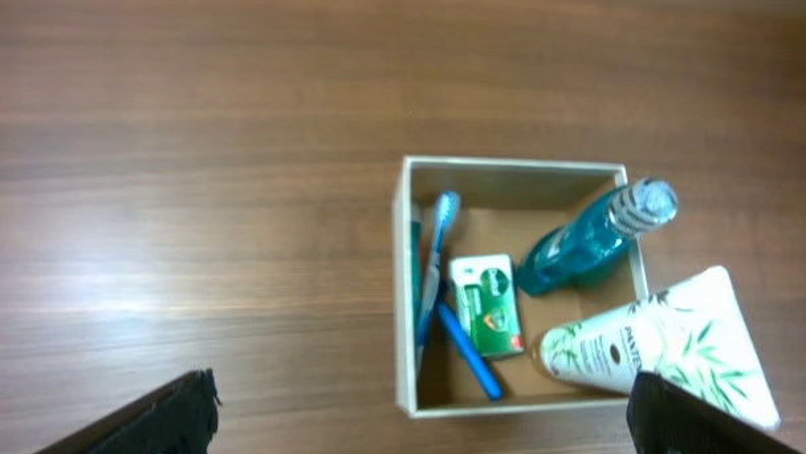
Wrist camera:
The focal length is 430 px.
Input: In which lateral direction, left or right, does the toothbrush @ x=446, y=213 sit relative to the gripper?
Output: right
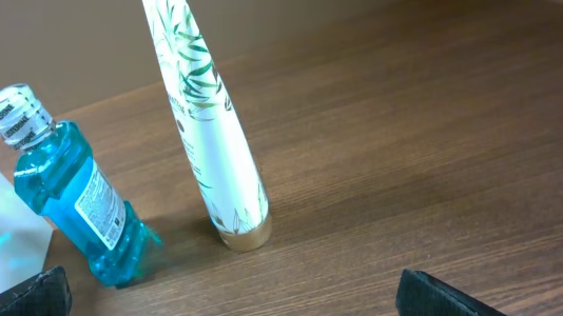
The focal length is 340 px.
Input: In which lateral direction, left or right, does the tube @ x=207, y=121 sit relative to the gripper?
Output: left
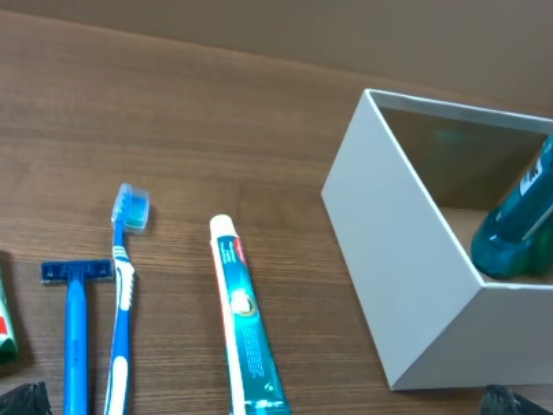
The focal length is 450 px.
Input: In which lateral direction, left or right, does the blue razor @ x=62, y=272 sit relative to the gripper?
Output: left
